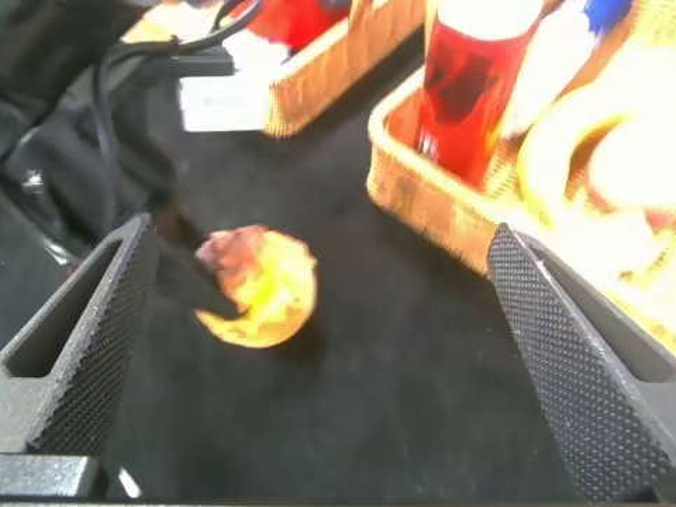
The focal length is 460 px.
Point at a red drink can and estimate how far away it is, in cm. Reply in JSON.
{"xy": [483, 28], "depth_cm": 23.6}
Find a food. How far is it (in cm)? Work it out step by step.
Pixel: (261, 262)
Edges: (257, 226), (257, 347)
Apparent span = 347 − 226 = 121 px
Actual span ≈ 7.3 cm
Depth = focal length × actual span ÷ apparent span = 460 × 7.3 ÷ 121 = 27.8 cm
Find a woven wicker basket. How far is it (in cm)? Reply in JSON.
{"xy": [334, 62], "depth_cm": 40.6}
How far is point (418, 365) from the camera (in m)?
0.306
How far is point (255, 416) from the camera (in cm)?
30.2
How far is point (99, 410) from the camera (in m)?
0.090
